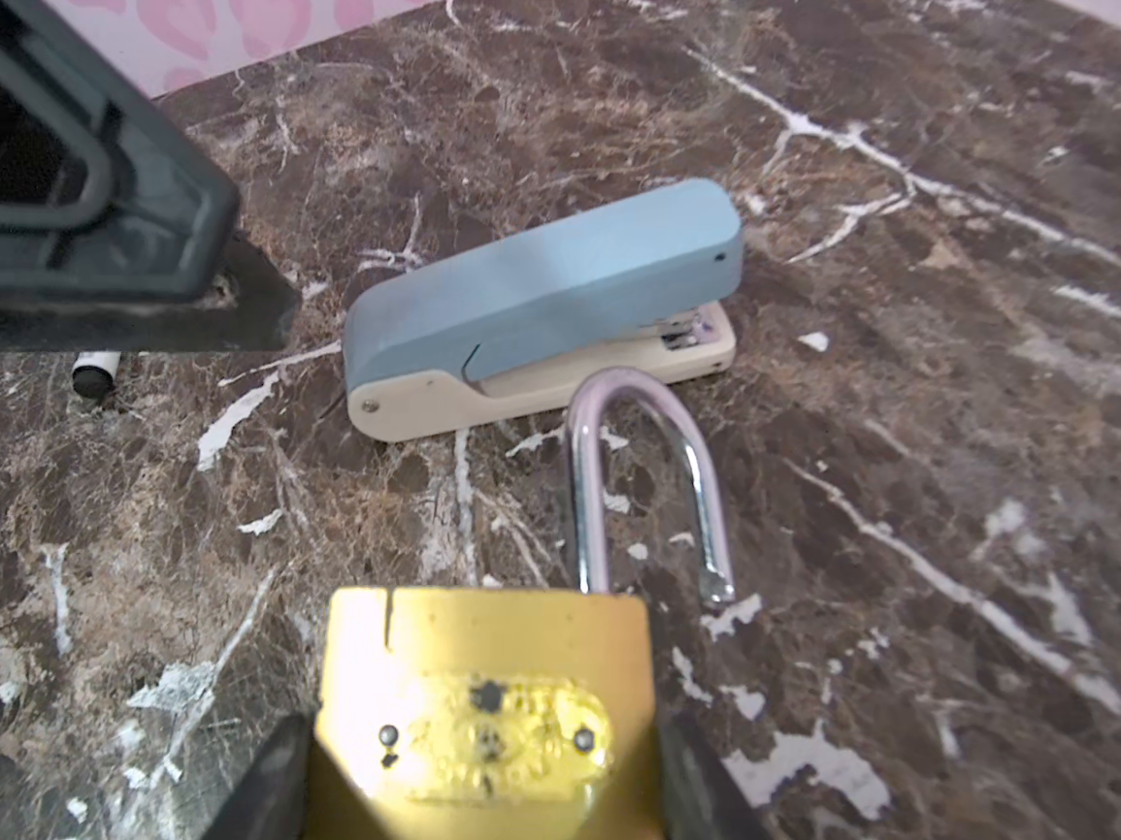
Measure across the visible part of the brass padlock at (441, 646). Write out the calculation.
Physical size ≈ 4.4 cm
Edge pixels: (326, 632), (650, 673)
Apparent size = √((650 − 326)² + (673 − 632)²) = 327 px
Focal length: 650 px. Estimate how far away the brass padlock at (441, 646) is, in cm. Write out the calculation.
Distance from the camera = focal length × physical size ÷ apparent size = 650 × 4.4 ÷ 327 = 8.7 cm
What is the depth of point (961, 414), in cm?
23.9
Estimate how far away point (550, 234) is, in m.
0.232
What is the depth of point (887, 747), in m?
0.183
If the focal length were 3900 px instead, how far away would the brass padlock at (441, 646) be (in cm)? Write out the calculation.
Distance from the camera = focal length × physical size ÷ apparent size = 3900 × 4.4 ÷ 327 = 52.5 cm
